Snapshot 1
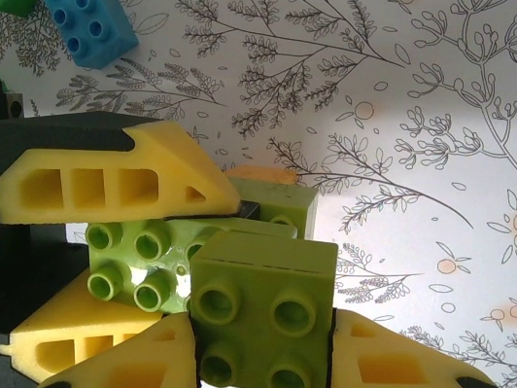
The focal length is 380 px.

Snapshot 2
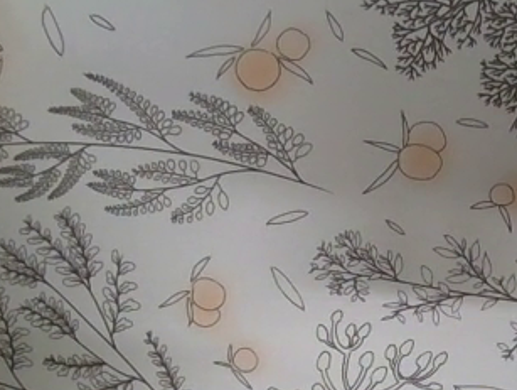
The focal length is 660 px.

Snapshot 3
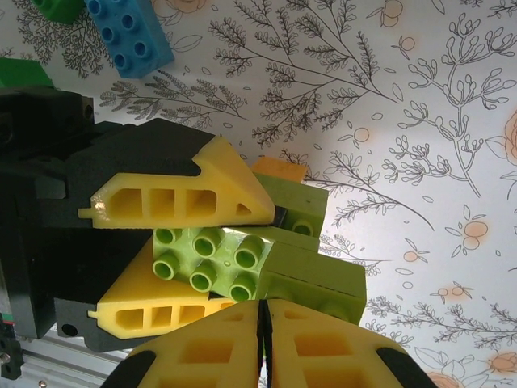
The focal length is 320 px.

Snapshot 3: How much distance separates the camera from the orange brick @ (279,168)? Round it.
Roughly 8 inches.
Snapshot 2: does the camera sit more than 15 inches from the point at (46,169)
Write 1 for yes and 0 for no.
0
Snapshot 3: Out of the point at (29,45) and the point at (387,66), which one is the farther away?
The point at (29,45).
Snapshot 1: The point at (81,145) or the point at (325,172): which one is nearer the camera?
The point at (81,145).
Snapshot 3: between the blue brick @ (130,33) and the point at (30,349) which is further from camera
The point at (30,349).
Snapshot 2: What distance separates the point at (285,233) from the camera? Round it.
Roughly 7 inches.
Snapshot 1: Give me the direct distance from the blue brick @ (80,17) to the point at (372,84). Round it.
Roughly 6 inches.
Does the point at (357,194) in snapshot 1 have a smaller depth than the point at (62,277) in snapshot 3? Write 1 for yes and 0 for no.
0
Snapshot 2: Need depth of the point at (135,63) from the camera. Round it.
Roughly 7 inches.
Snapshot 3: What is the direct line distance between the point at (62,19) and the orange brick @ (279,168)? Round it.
Roughly 7 inches.
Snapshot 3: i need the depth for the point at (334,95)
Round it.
Roughly 8 inches.
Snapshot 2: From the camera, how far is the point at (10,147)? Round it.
Roughly 7 inches.
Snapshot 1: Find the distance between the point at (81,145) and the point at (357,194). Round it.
Roughly 6 inches.
